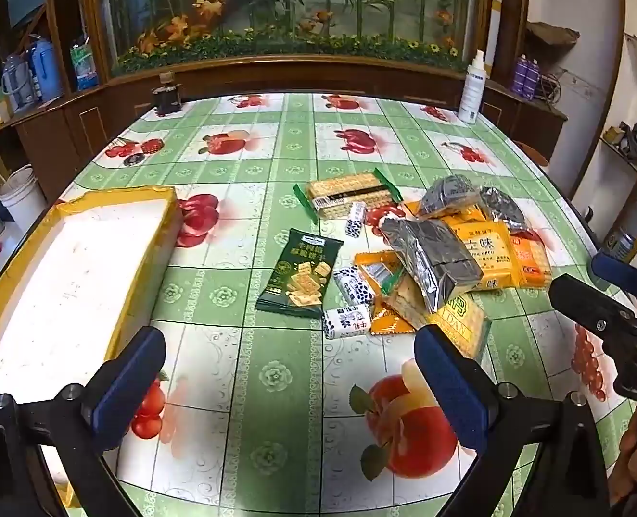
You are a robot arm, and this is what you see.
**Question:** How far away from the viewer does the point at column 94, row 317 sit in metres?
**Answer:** 0.200

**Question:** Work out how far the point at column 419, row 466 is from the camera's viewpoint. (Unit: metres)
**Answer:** 0.151

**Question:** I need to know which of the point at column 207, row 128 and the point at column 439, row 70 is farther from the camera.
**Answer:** point at column 439, row 70

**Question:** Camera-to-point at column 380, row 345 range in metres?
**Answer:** 0.214

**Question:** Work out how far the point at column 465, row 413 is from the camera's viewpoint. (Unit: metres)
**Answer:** 0.069

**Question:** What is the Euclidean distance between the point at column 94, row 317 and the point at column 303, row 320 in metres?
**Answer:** 0.183

